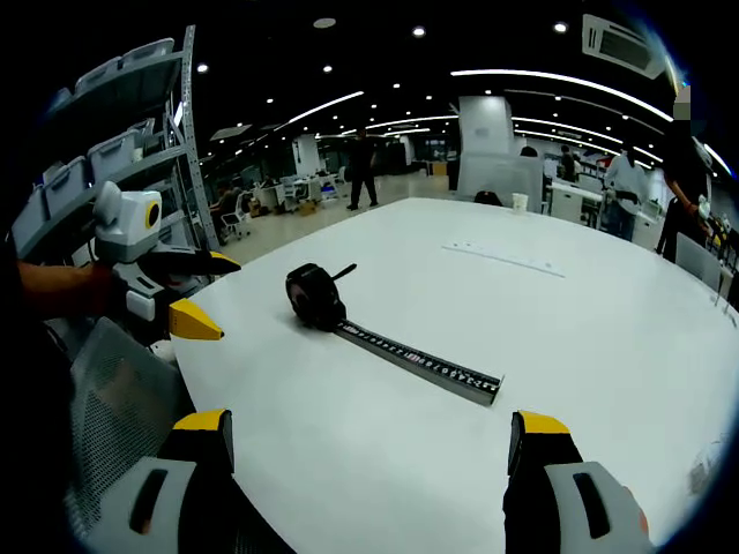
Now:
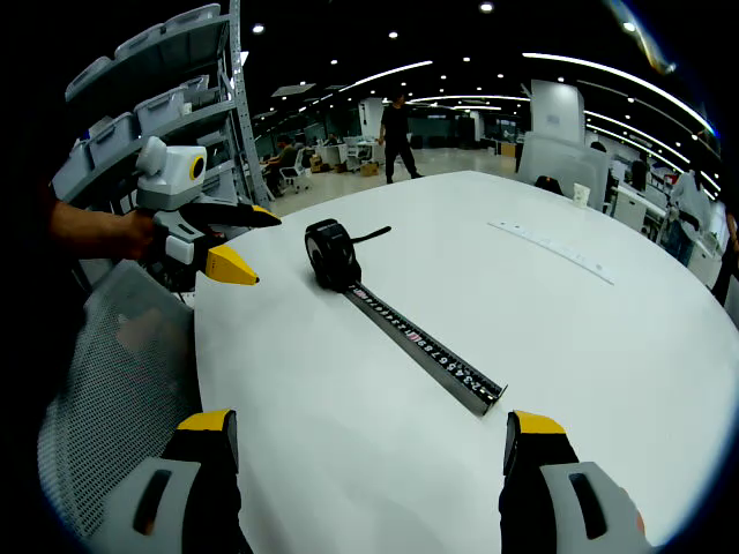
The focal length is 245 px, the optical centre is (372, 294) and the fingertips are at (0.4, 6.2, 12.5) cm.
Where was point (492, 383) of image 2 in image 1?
[491, 377]
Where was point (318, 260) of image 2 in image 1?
[303, 303]
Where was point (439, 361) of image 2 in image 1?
[442, 372]
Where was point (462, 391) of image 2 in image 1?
[467, 391]
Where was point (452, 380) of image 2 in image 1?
[456, 384]
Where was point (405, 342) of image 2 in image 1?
[406, 363]
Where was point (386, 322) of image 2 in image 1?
[383, 351]
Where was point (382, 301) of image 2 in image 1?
[374, 333]
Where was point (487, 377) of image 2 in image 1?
[485, 374]
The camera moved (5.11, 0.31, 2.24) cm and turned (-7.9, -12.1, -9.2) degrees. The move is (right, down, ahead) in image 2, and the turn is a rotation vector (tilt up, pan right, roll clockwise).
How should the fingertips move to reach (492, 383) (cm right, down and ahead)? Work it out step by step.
In image 1: (491, 377)
Lens distortion: noticeable, but triangulation still works here
With the camera's turn undone = (491, 377) rotated by (7.9, 12.1, 9.2) degrees = (541, 372)
Shift in x = 541 - 492 = 49 px
Pixels from centre = 541 - 372 = 169 px
Depth = (focal length · move right - pixels from centre · move ahead) / shift = (245 · 5.11 - 169 · 2.24) / 49 = (1251.95 - 378.56) / 49 = 873.39 / 49 = 17.8 cm
Right of the camera ≈ 10.1 cm
Down from the camera ≈ 7.5 cm
From the fingertips = (right, down, depth) - fingertips = (10.1, 7.5, 17.8) - (0.4, 6.2, 12.5) = (9.7, 1.3, 5.3) cm
Between the fingers? no
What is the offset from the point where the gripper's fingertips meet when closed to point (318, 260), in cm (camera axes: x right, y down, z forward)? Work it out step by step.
In image 1: (303, 303)
Lens distortion: small
With the camera's turn undone = (303, 303) rotated by (7.9, 12.1, 9.2) degrees = (358, 263)
Shift in x = 358 - 318 = 40 px
Pixels from centre = 358 - 372 = -14 px
Depth = (focal length · move right - pixels from centre · move ahead) / shift = (245 · 5.11 - (-14) · 2.24) / 40 = (1251.95 - (-31.36)) / 40 = 1283.31 / 40 = 32.1 cm
Right of the camera ≈ -7.3 cm
Down from the camera ≈ -4.5 cm
From the fingertips = (right, down, depth) - fingertips = (-7.3, -4.5, 32.1) - (0.4, 6.2, 12.5) = (-7.7, -10.7, 19.6) cm
Between the fingers? no
